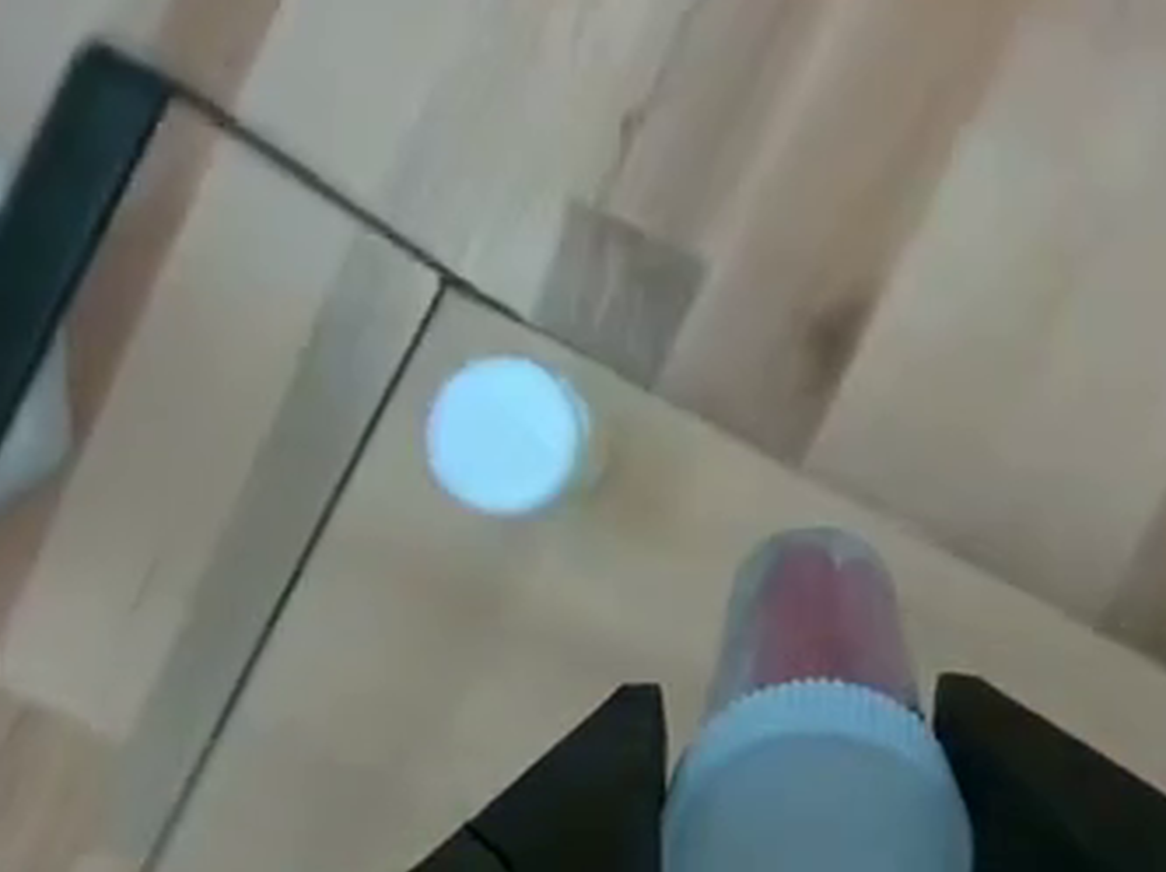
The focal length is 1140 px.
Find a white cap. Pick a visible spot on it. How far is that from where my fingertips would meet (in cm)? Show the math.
Where the fingertips would meet: pixel (789, 738), depth ≈ 11.0 cm
White cap: pixel (505, 436), depth ≈ 19.1 cm
Ahead = object depth − fingertip depth = 19.1 − 11.0 = 8.1 cm
Right of the fingertips ≈ -4.0 cm
Down from the fingertips ≈ -3.6 cm
Straight-line distance = √(ahead² + right² + down²) = √(8.1² + (-4.0)² + (-3.6)²) = 9.7 cm
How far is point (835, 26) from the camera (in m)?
0.290
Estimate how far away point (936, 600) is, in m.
0.253
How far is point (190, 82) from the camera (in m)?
0.299
